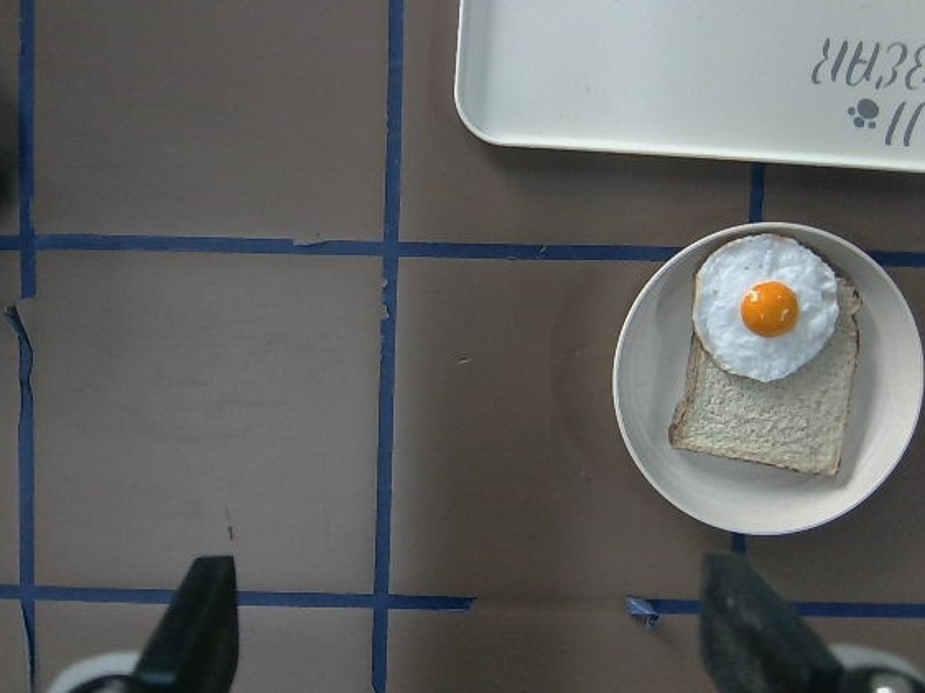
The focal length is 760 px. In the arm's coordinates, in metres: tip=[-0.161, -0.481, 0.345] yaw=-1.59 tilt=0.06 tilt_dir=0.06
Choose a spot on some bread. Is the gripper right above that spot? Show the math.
Bread: pixel (784, 422)
Spot straight below the gripper: (424, 362)
Error right in the image: about 0.233 m
Error up in the image: about -0.040 m
Image right, in the arm's axes = (cos(yaw), sin(yaw)) = (cos(-1.59), sin(-1.59)) = (-0.019, -1.000)
Image up, in the arm's axes = (-sin(yaw), cos(yaw)) = (1.000, -0.019)
Move = error right * image right + error up * image up = 0.233 * (-0.019, -1.000) + (-0.040) * (1.000, -0.019) = (-0.044, -0.232) m
New position = tip + move = (-0.161, -0.481) + (-0.044, -0.232) = (-0.205, -0.713) m
Length of the move = sqrt((-0.044)^2 + (-0.232)^2) = 0.236 m
Lined up (within 0.02 m)? 0.236 >= 0.02, so no
